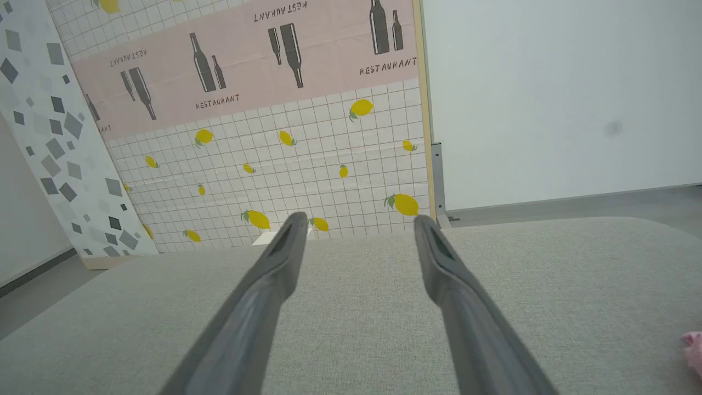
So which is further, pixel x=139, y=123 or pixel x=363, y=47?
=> pixel x=139, y=123
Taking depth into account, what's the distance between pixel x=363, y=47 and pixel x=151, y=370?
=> 85.5 cm
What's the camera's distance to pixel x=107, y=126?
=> 103.3 cm
